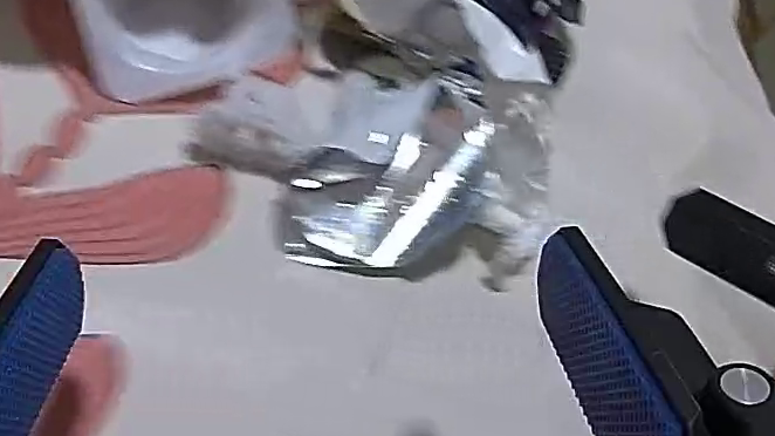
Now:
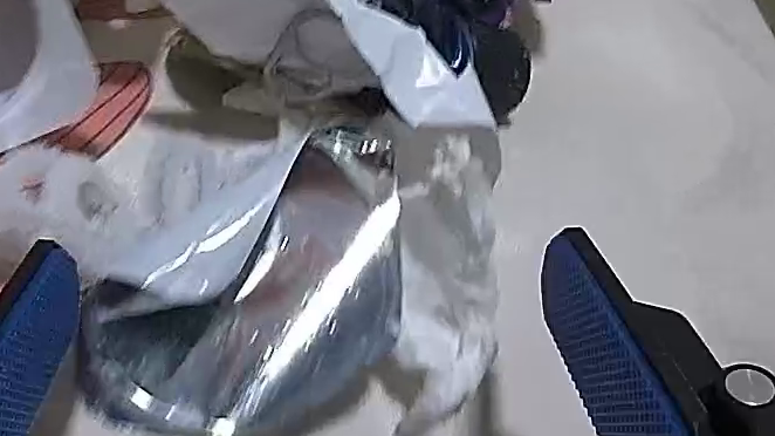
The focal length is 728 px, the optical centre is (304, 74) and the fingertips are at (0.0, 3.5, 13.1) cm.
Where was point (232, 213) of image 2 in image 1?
[386, 126]
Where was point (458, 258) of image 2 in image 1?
[526, 164]
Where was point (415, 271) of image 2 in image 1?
[492, 176]
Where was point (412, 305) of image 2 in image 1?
[491, 196]
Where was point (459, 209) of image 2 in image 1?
[529, 132]
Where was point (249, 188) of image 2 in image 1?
[394, 112]
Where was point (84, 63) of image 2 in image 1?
[290, 25]
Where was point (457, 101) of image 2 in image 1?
[527, 68]
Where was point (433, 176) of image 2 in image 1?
[509, 114]
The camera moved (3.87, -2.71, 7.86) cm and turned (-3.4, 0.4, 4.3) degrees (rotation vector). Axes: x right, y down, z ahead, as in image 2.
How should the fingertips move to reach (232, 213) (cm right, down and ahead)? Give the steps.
Same point in image 1: (386, 126)
Lens distortion: small
Corrected for the turn = (386, 126) rotated by (3.4, -0.4, -4.3) degrees = (383, 77)
Shift in x = 383 − 232 = 151 px
Pixels from centre = 383 − 304 = 79 px
Depth = (focal length × move right − pixels from centre × move ahead) / shift = (728 × 3.87 − 79 × 7.86) / 151 = (2817.36 − 620.94) / 151 = 2196.42 / 151 = 14.5 cm
Right of the camera = (x − centre x) × depth / focal length = (232 − 304) × 14.5 / 728 = -1.4 cm
Down from the camera = (y − centre y) × depth / focal length = (213 − 74) × 14.5 / 728 = 2.8 cm
From the fingertips = (right, down, depth) − fingertips = (-1.4, 2.8, 14.5) − (0.0, 3.5, 13.1) = (-1.4, -0.7, 1.4) cm
Would closing now pinch that exact spot? no
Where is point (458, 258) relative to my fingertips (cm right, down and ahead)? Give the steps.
Same point in image 1: (526, 164)
Lens distortion: small
Corrected for the turn = (526, 164) rotated by (3.4, -0.4, -4.3) degrees = (524, 104)
Shift in y = 104 − 258 = -154 px
Pixels from centre = 104 − 74 = 30 px
Depth = (focal length × move down − pixels from centre × move ahead) / shift = (728 × (-2.71) − 30 × 7.86) / (-154) = (-1972.88 − 235.8) / (-154) = -2208.68 / (-154) = 14.3 cm
Right of the camera ≈ 3.2 cm
Down from the camera ≈ 3.8 cm
From the fingertips = (right, down, depth) − fingertips = (3.2, 3.8, 14.3) − (0.0, 3.5, 13.1) = (3.2, 0.3, 1.2) cm
Would closing now pinch that exact spot? maybe
